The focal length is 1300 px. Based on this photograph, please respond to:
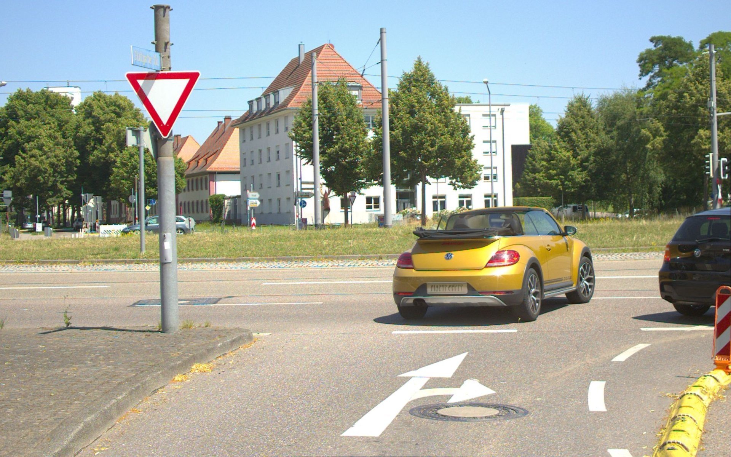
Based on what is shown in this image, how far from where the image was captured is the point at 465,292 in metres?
15.7

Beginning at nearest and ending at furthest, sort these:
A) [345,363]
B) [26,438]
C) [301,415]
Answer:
1. [26,438]
2. [301,415]
3. [345,363]

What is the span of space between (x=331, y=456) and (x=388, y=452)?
372mm

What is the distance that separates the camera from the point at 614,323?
15.8 m

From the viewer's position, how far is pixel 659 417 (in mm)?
9153

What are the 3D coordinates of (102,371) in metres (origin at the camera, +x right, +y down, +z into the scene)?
(-2.21, 1.24, 11.06)

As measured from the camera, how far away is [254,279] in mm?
24985

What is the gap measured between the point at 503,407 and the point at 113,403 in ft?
9.26

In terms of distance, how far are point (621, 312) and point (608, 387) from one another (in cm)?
681

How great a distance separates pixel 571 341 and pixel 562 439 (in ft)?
19.7

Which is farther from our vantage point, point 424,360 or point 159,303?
point 159,303

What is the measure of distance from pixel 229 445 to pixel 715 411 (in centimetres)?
351

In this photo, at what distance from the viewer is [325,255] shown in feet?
99.9

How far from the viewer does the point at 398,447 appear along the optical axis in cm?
818

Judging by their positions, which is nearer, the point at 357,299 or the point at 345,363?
the point at 345,363

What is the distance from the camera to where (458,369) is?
11896mm

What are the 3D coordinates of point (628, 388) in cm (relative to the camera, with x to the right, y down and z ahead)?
(215, 133, 1060)

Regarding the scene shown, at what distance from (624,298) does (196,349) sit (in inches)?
331

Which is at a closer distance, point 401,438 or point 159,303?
point 401,438

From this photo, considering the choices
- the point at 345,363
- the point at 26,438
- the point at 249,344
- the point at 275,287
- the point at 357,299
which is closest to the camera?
the point at 26,438

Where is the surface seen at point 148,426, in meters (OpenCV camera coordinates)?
(-1.49, 1.40, 9.07)

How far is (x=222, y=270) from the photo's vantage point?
2771 centimetres

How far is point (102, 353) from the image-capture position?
12.4 meters
